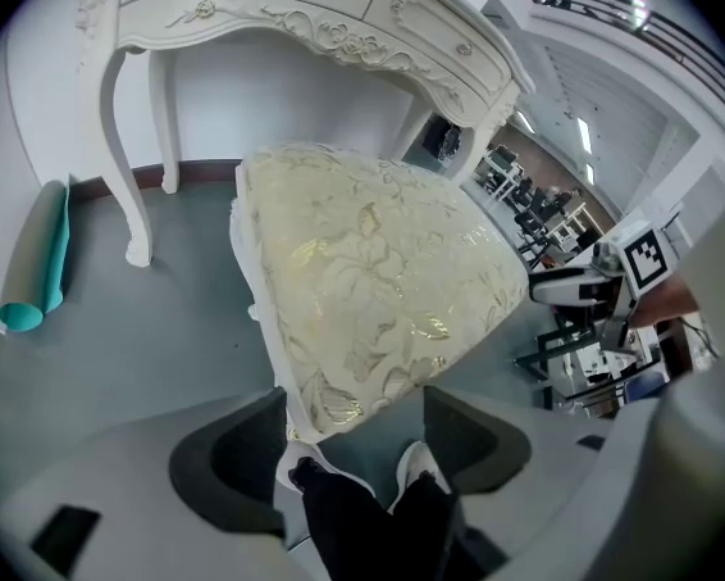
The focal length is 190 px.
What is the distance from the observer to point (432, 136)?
2.697m

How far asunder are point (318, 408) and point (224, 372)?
1.393 feet

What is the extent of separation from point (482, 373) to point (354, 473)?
2.029ft

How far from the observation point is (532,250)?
68.77 inches

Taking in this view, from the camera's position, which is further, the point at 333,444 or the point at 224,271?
the point at 224,271

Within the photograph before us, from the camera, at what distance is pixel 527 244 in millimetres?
1783

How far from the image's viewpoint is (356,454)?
38.4cm

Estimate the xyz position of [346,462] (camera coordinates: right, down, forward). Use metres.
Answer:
(-0.035, 0.409, 0.366)

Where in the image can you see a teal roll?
(35, 258)

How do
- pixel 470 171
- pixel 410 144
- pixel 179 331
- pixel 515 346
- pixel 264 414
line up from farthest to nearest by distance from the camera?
pixel 515 346
pixel 410 144
pixel 470 171
pixel 179 331
pixel 264 414

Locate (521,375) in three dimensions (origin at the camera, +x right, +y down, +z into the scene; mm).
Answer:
(810, 419, 776)

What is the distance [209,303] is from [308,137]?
2.434 ft

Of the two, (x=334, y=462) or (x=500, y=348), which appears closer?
(x=334, y=462)

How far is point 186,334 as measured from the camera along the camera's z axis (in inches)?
14.01

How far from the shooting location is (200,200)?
1.902 feet

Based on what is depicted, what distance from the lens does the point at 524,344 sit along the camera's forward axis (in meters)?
0.922

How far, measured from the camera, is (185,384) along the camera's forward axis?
302mm

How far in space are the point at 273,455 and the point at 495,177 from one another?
5985mm
